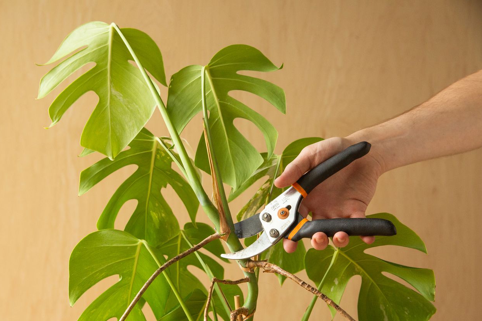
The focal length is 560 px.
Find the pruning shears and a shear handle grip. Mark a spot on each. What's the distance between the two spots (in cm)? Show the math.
Pruning shears: pixel (299, 225), depth: about 59.7 cm
Shear handle grip: pixel (346, 227), depth: about 56.5 cm
Difference across the image: about 4.2 cm
Depth difference = 59.7 - 56.5 = 3.2 cm
Total distance = sqrt(difference across the image^2 + depth difference^2) = sqrt(4.2^2 + 3.2^2) = 5.3 cm
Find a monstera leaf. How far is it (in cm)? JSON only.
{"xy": [118, 295], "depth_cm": 74.4}
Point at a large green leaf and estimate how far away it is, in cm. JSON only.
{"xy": [227, 108], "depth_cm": 75.8}
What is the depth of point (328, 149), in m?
0.669
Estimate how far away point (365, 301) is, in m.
0.809
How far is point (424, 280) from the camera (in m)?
0.737
